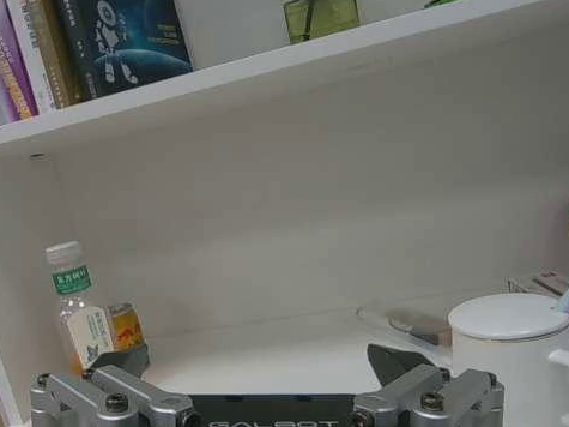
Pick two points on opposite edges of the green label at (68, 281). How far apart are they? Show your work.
True span ~ 3.8 cm
Opposite edges: (55, 285), (89, 276)
Apparent span = sqrt((89 - 55)**2 + (285 - 276)**2) = 35 px
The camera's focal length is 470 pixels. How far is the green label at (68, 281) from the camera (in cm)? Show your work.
Distance = focal length * true span / apparent span = 470 * 3.8 / 35 = 51.0 cm
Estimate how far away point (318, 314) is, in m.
0.697
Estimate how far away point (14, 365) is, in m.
0.569
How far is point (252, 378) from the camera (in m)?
0.554
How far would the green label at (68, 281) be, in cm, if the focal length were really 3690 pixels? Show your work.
Distance = focal length * true span / apparent span = 3690 * 3.8 / 35 = 400.6 cm
